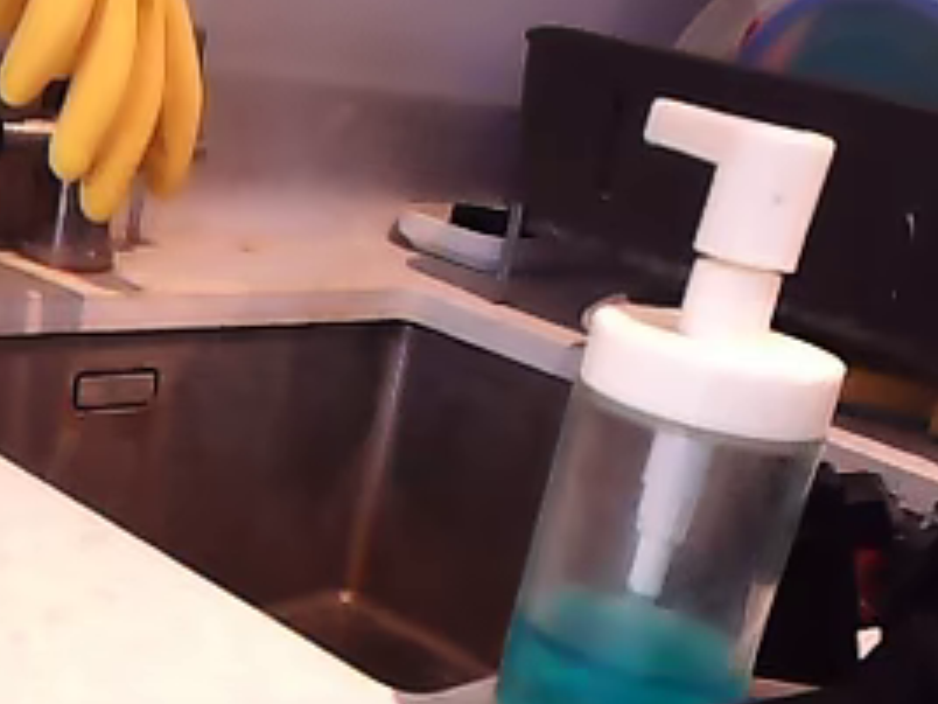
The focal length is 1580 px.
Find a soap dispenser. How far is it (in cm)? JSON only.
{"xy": [694, 432], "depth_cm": 36.4}
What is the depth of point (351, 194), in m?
1.18
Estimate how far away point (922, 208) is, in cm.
75.3
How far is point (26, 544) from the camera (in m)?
0.49
